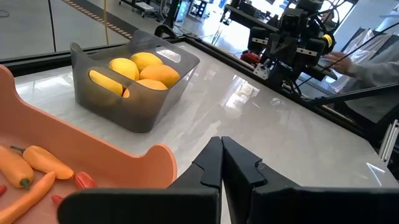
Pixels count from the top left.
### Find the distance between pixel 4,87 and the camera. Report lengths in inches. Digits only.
7.2

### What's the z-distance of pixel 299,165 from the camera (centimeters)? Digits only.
38.2

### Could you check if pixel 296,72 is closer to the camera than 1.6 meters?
Yes

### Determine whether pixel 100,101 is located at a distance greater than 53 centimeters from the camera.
No

